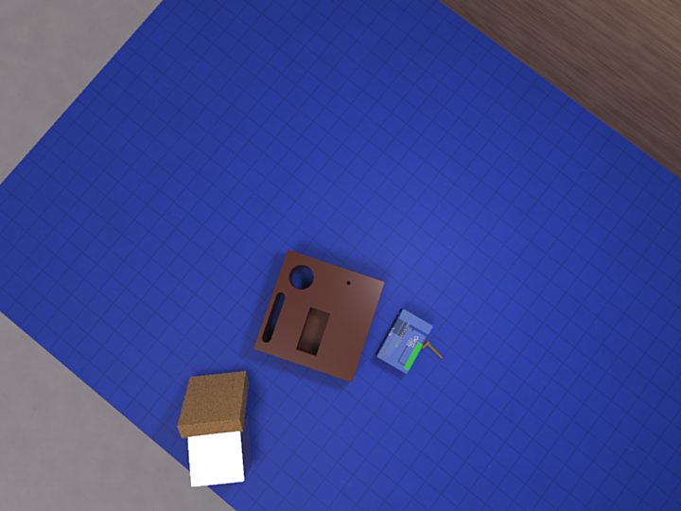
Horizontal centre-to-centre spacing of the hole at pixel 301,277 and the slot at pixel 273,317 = 0.08 m
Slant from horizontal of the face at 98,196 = 0°
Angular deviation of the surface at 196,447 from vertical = 90°
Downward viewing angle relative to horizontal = 84°
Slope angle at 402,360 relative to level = 0°
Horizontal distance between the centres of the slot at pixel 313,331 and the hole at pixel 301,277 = 0.09 m
